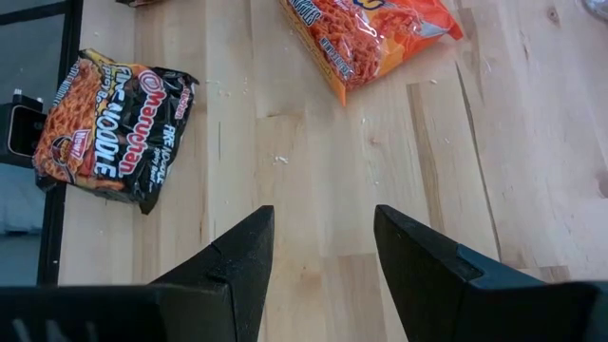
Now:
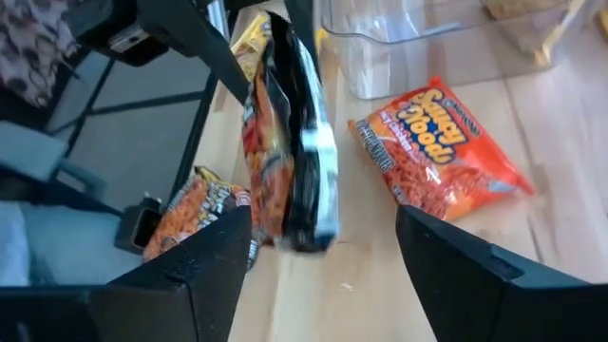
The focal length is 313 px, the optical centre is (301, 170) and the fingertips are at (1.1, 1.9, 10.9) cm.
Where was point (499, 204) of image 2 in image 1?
[429, 52]
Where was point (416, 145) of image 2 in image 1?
out of view
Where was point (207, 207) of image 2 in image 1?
[105, 96]
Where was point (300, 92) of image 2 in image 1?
out of view
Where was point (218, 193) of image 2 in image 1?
[116, 78]
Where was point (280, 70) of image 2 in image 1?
out of view
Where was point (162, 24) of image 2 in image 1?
out of view
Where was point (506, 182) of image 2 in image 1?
[437, 26]
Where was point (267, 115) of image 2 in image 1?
out of view
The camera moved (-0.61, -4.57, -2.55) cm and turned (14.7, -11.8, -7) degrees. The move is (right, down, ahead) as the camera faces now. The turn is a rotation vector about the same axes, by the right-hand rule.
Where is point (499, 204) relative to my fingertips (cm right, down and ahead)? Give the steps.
Same point in image 1: (429, 52)
Lens distortion: small
Corrected for the turn = (429, 52) rotated by (-14.7, 11.8, 7) degrees = (512, 150)
Disparity in y = 150 - 204 = -54 px
Pixels from centre = 150 - 170 = -20 px
Depth = (focal length × move down - pixels from centre × move ahead) / disparity = (313 × (-4.57) - (-20) × (-2.55)) / (-54) = (-1430.41 - 51) / (-54) = -1481.41 / (-54) = 27.4 cm
Right of the camera ≈ 17.5 cm
Down from the camera ≈ 3.1 cm
Offset = (right, down, depth) - fingertips = (17.5, 3.1, 27.4) - (1.1, 1.9, 10.9) = (16.4, 1.2, 16.5) cm
Between the fingers? no
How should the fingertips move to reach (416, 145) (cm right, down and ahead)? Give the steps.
Same point in image 1: out of view, so can't triangulate
Estimated depth ≈ 28.5 cm
Right of the camera = (x - centre x) × depth / focal length = (416 - 301) × 28.5 / 313 = 10.5 cm
Down from the camera = (y - centre y) × depth / focal length = (145 - 170) × 28.5 / 313 = -2.3 cm
Offset = (right, down, depth) - fingertips = (10.5, -2.3, 28.5) - (1.1, 1.9, 10.9) = (9.4, -4.2, 17.6) cm
Between the fingers? no
